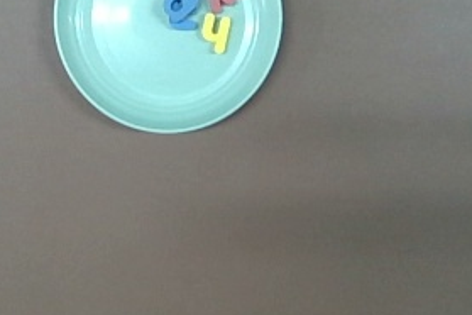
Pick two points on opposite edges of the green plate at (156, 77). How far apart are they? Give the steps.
Real span ~ 19.8 cm
Edge pixels: (54, 17), (281, 17)
Apparent span = 281 - 54 = 227 px
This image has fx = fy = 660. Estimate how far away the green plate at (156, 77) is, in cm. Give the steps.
Distance = focal length * real span / apparent span = 660 * 19.8 / 227 = 57.6 cm
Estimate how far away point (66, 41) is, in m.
0.58
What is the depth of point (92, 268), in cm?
62.9
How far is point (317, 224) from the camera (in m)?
0.62
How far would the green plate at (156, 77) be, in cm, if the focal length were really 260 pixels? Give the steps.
Distance = focal length * real span / apparent span = 260 * 19.8 / 227 = 22.7 cm
